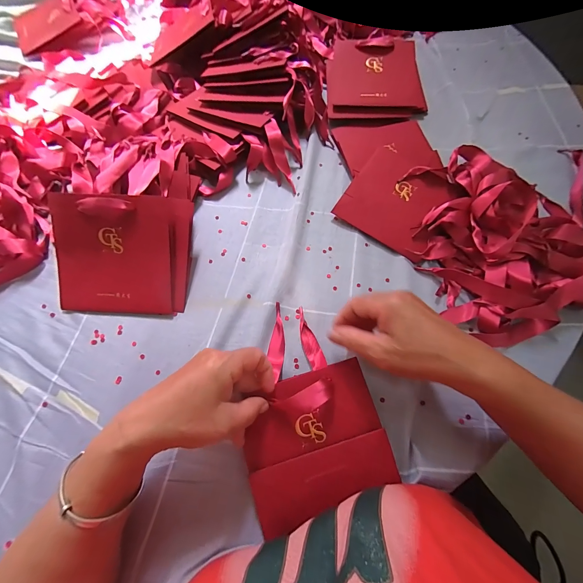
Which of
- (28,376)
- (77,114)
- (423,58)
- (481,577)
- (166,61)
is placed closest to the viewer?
(481,577)

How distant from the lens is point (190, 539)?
10.08 inches

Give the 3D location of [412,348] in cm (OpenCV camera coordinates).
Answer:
(9.9, 4.6, 22.2)

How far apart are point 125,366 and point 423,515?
320mm

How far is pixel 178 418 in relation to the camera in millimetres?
202

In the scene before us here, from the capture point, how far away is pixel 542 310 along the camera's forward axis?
30.8cm

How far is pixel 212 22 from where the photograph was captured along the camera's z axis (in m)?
0.466

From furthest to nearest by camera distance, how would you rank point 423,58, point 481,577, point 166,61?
point 423,58 > point 166,61 > point 481,577

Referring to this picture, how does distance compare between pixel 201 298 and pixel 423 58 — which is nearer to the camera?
pixel 201 298

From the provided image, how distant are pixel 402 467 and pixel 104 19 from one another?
0.973 m

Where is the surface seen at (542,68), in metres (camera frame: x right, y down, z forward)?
(0.523, -0.466, 0.566)

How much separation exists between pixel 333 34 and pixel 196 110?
0.360 m

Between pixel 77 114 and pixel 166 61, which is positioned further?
pixel 166 61

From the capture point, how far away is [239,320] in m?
0.333

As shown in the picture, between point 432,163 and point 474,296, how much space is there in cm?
21.7

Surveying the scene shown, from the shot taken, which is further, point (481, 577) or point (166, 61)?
point (166, 61)

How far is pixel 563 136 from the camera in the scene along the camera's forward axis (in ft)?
1.548

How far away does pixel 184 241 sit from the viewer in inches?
13.15

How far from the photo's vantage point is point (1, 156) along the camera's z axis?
1.294ft

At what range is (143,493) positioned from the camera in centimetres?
26.4

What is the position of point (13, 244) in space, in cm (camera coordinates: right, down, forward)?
(-35.4, -6.0, 34.7)

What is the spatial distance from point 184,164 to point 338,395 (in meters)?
0.362

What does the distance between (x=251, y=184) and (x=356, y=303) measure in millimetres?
274
